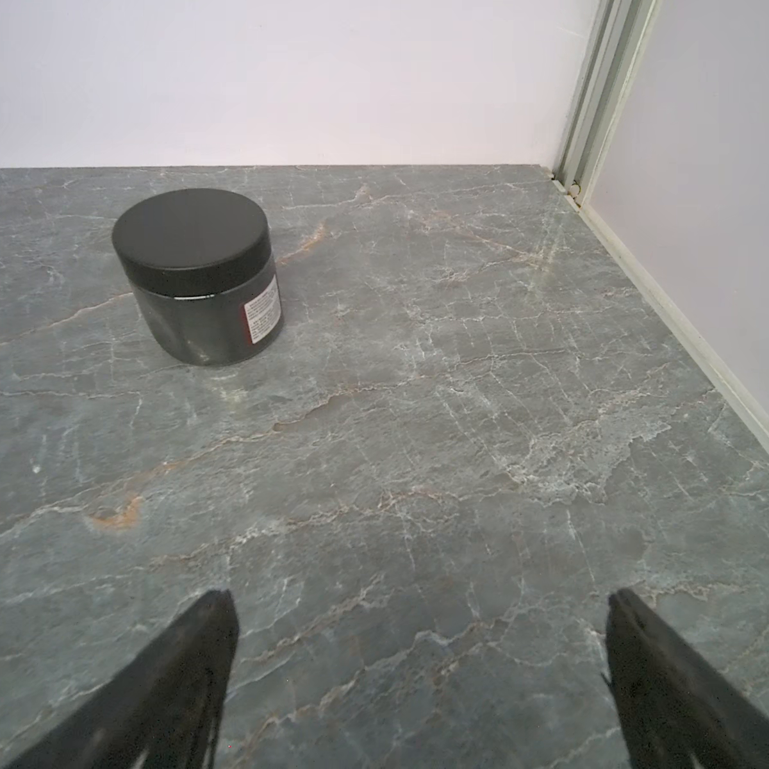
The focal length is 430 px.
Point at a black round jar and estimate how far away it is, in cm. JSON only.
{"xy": [190, 241], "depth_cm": 20.3}
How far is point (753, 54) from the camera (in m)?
0.282
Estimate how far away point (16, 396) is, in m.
0.217
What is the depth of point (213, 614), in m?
0.087
